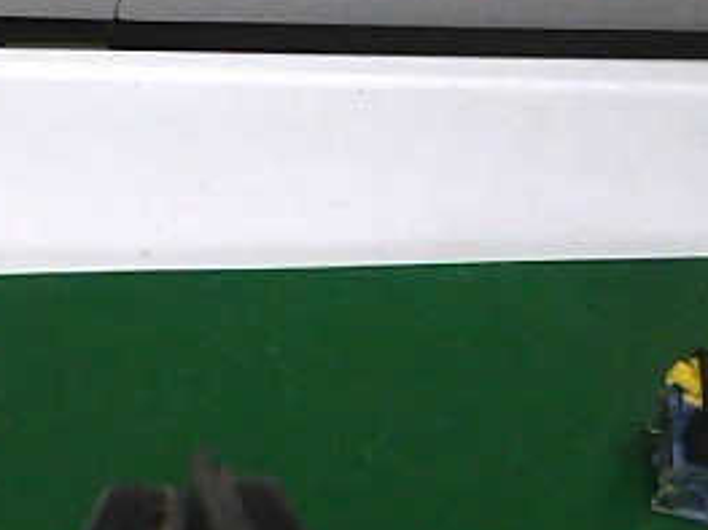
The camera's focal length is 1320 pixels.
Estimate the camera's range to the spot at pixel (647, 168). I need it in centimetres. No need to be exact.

About 57 centimetres.

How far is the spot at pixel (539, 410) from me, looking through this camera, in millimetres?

Its depth is about 376 millimetres.

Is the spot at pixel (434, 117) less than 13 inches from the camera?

No

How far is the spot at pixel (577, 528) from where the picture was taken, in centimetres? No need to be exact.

35 centimetres, roughly.

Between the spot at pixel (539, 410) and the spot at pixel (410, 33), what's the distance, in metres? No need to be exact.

approx 0.26 metres

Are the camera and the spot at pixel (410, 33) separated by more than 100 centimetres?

No

